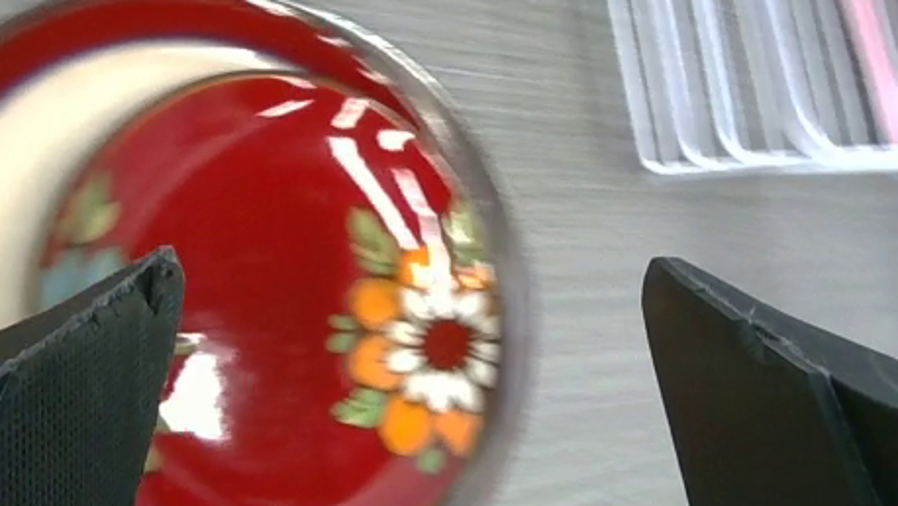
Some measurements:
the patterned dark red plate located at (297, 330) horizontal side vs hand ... left
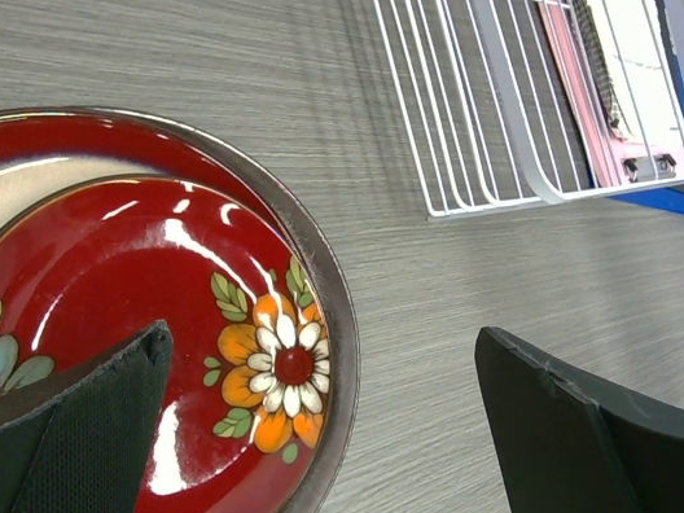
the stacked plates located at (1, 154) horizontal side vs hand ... left
